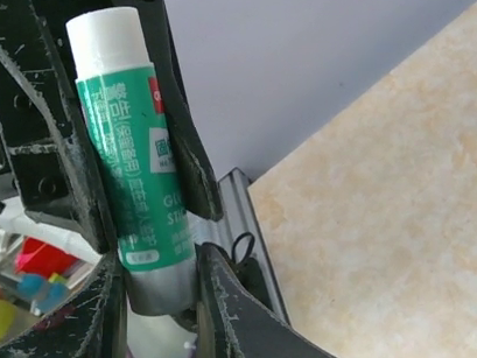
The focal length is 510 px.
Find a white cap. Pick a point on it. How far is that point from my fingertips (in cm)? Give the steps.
Where the fingertips would meet: at (167, 256), depth ≈ 14.9 cm
White cap: at (106, 40), depth ≈ 11.2 cm
Ahead = object depth − fingertip depth = 11.2 − 14.9 = -3.7 cm
Right of the fingertips ≈ -1.3 cm
Down from the fingertips ≈ -5.3 cm
Straight-line distance = √(ahead² + right² + down²) = √((-3.7)² + (-1.3)² + (-5.3)²) = 6.6 cm
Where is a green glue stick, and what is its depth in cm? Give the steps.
Location: (117, 77)
Edge pixels: (99, 10), (173, 313)
Size in the image = √((173 − 99)² + (313 − 10)²) = 312 px
Actual size ≈ 7.2 cm
Depth = focal length × actual size / size in the image = 510 × 7.2 / 312 = 11.8 cm
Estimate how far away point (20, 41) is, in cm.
14.5
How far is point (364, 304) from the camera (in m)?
0.521
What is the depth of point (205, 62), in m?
0.742
